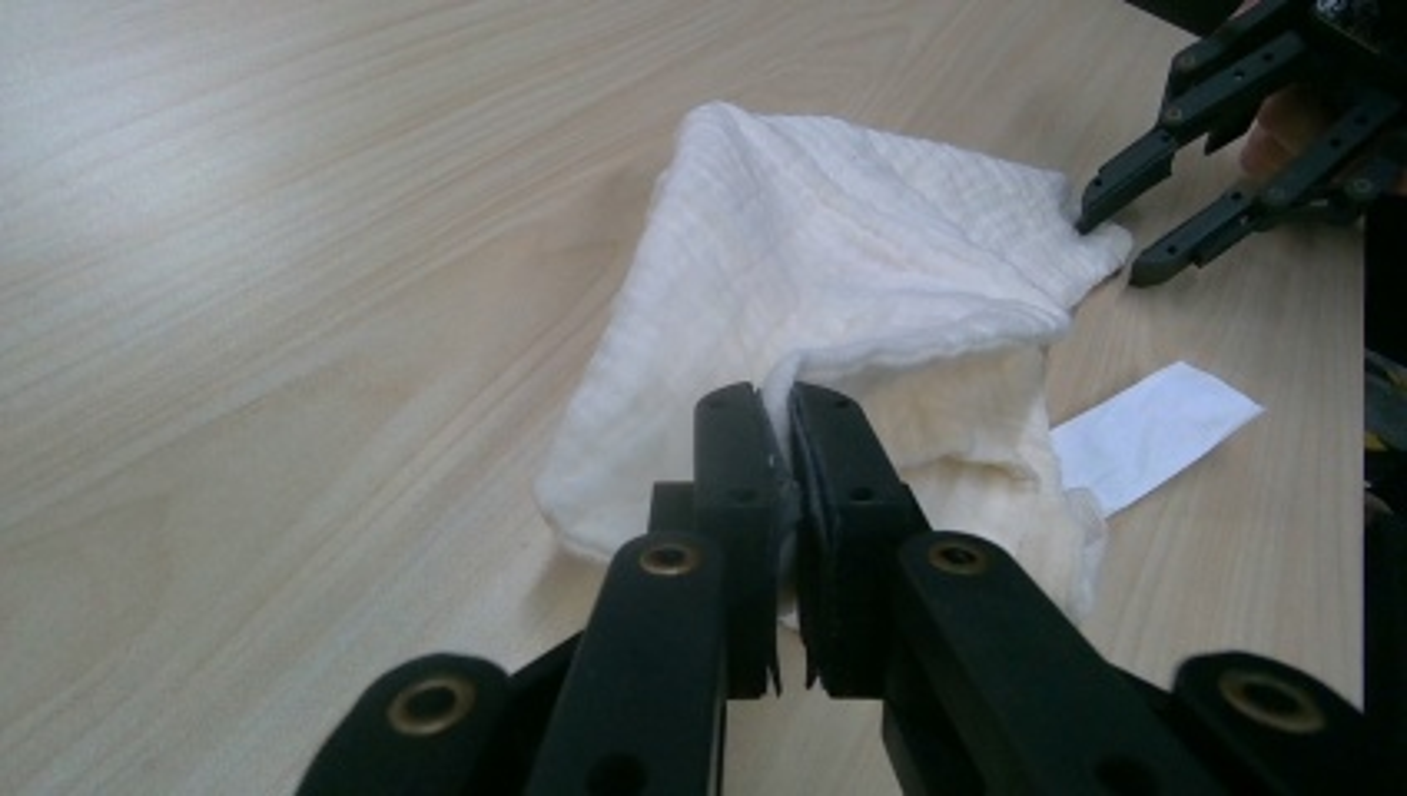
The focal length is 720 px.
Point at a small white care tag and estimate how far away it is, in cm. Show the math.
Location: (1129, 442)
Opposite edges: (1131, 390), (1176, 471)
Apparent size = √((1176 - 1131)² + (471 - 390)²) = 93 px
True size ≈ 3.0 cm
Depth = focal length · true size / apparent size = 720 · 3.0 / 93 = 23.2 cm
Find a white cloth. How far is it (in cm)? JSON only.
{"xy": [867, 263], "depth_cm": 19.7}
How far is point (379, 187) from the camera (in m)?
0.217
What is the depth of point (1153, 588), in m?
0.189
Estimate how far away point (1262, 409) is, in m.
0.229
